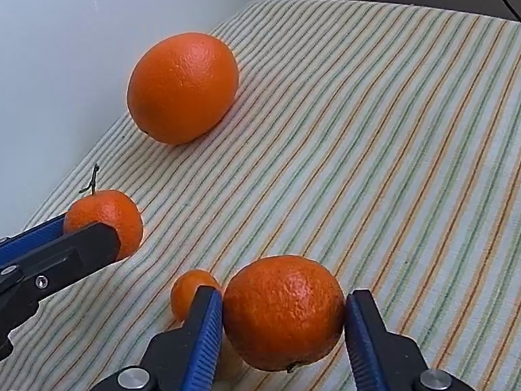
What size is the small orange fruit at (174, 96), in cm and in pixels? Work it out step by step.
True size ~ 7.3 cm
Endpoints: (145, 133), (219, 40)
Size in the image = sqrt((219 - 145)**2 + (133 - 40)**2) = 119 px
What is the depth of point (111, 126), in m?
0.317
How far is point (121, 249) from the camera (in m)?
0.171
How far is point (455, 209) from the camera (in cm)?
16.0
